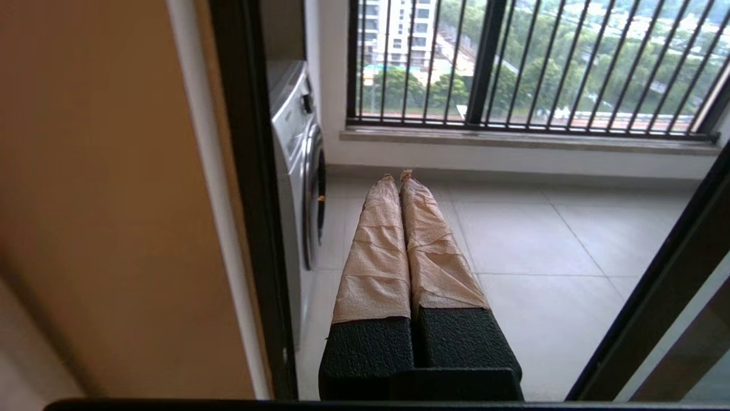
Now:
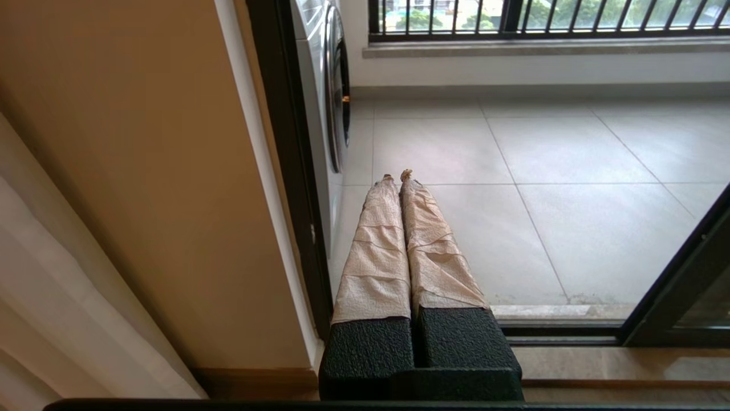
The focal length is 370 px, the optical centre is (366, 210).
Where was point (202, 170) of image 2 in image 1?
[186, 314]
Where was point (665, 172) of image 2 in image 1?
[609, 265]
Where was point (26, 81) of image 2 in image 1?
[30, 239]
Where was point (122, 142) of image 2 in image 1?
[112, 288]
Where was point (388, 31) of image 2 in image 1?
[364, 116]
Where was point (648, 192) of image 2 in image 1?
[594, 285]
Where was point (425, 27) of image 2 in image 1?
[398, 115]
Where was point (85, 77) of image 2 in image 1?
[88, 242]
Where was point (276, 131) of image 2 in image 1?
[258, 275]
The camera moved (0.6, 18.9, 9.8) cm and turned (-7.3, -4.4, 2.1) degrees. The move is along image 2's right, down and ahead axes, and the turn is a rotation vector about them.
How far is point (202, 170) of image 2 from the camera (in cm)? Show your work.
Match in image 1: (186, 314)
Lens distortion: small
With the camera's turn undone = (186, 314) rotated by (7.3, 4.4, -2.1) degrees = (227, 268)
Disparity in y = 268 - 170 = 98 px
Pixels from centre = 268 - 210 = 58 px
Depth = (focal length * move down - pixels from centre * move ahead) / disparity = (370 * 18.9 - 58 * 9.8) / 98 = (6993 - 568.4) / 98 = 6424.6 / 98 = 65.6 cm
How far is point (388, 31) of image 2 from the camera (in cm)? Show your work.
Match in image 1: (364, 116)
Lens distortion: small
With the camera's turn undone = (364, 116) rotated by (7.3, 4.4, -2.1) degrees = (389, 63)
Disparity in y = 63 - 31 = 32 px
Pixels from centre = 63 - 210 = -147 px
Depth = (focal length * move down - pixels from centre * move ahead) / disparity = (370 * 18.9 - (-147) * 9.8) / 32 = (6993 - (-1440.6)) / 32 = 8433.6 / 32 = 263.6 cm
